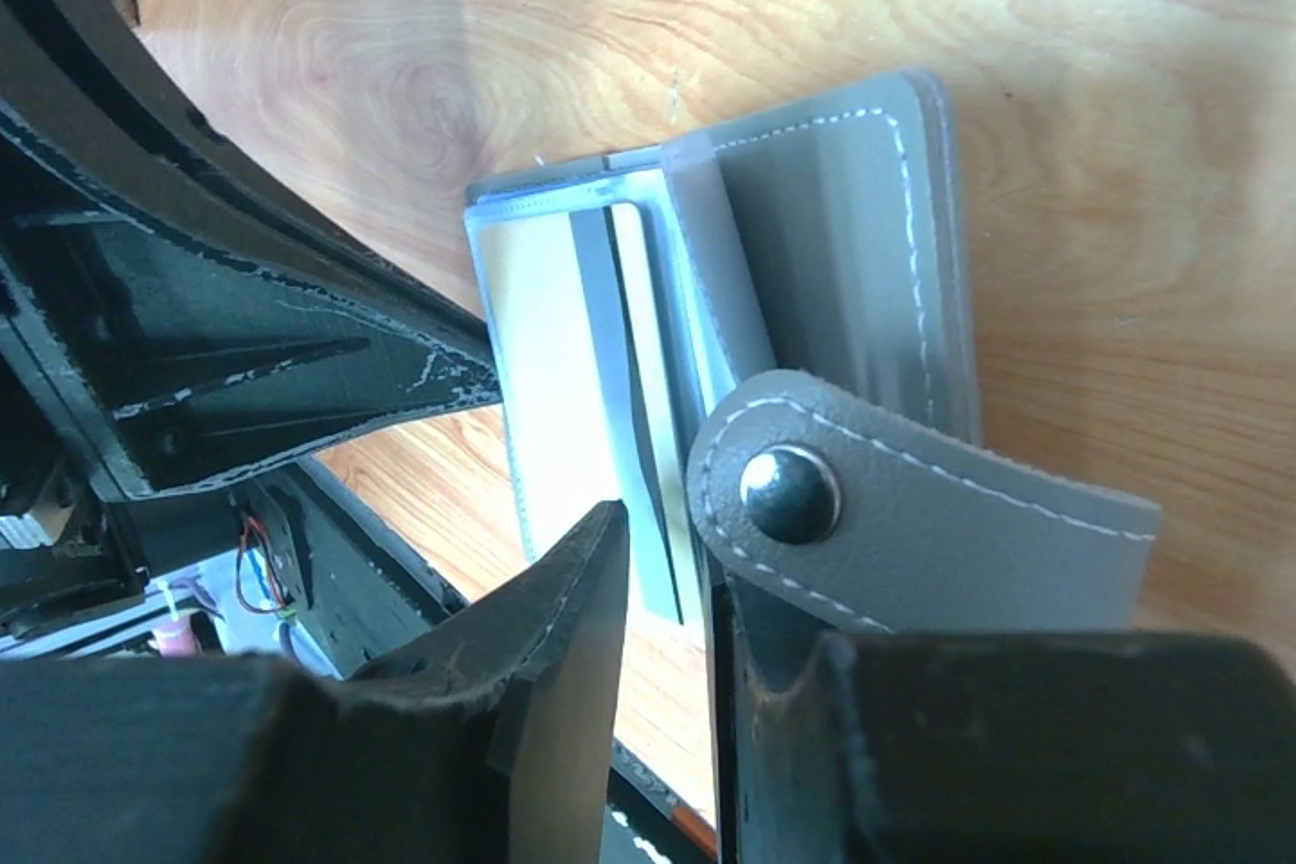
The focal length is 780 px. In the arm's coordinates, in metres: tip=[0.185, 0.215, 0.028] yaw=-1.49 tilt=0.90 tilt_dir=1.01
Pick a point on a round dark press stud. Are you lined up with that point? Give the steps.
Round dark press stud: at (789, 486)
Where the gripper would land if lowered vertically: (666, 519)
Error right in the image ≈ 0.049 m
Error up in the image ≈ 0.033 m
Image right, in the arm's axes = (cos(yaw), sin(yaw)) = (cos(-1.49), sin(-1.49)) = (0.081, -0.997)
Image up, in the arm's axes = (-sin(yaw), cos(yaw)) = (0.997, 0.081)
Move = error right × image right + error up × image up = 0.049 × (0.081, -0.997) + 0.033 × (0.997, 0.081) = (0.037, -0.046) m
Goal = tip + move = (0.185, 0.215) + (0.037, -0.046) = (0.222, 0.169) m
Length of the move = √(0.037² + (-0.046)²) = 0.059 m
Lined up (within 0.02 m)? 0.059 ≥ 0.02, so no
